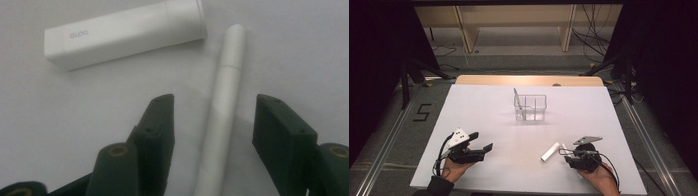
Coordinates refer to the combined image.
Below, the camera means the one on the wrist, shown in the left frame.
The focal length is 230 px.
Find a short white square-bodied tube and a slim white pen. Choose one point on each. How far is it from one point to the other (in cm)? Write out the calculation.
Short white square-bodied tube: at (123, 29), depth ≈ 12.1 cm
Slim white pen: at (224, 111), depth ≈ 12.0 cm
Difference in the image plane ≈ 6.8 cm
Depth difference = 12.1 - 12.0 = 0.1 cm
Distance = √(difference in the image plane² + depth difference²) = √(6.8² + 0.1²) = 6.8 cm
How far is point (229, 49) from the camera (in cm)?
12.9
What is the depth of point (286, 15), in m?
0.142
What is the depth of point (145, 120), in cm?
7.8
